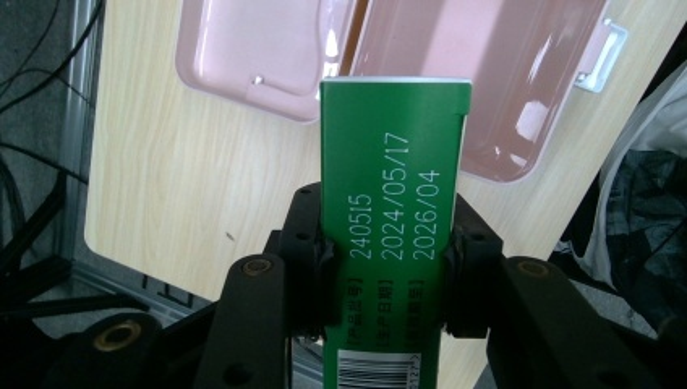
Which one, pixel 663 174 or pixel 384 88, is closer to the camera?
pixel 384 88

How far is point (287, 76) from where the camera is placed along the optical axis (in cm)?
31.4

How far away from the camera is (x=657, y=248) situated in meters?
0.408

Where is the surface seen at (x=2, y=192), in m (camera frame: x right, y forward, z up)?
(-1.255, 1.286, 0.010)

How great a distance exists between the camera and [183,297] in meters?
1.306

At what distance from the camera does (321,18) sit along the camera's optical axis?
0.952 feet

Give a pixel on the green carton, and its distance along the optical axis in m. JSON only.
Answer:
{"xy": [392, 211], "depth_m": 0.079}

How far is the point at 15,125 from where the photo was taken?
4.014 feet

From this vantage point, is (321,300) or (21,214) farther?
(21,214)

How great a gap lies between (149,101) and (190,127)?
62 millimetres

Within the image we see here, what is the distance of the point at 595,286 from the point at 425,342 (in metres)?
0.618

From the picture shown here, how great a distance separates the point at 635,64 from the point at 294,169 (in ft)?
1.235

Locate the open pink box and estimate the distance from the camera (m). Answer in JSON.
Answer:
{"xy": [501, 73], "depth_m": 0.369}

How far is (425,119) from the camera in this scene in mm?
73

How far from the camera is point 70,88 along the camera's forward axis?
3.754 ft

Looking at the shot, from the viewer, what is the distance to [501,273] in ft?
0.247

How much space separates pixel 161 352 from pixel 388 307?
0.049m

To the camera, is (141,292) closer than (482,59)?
No

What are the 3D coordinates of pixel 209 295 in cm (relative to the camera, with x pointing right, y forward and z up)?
(-19.5, 51.1, -14.7)
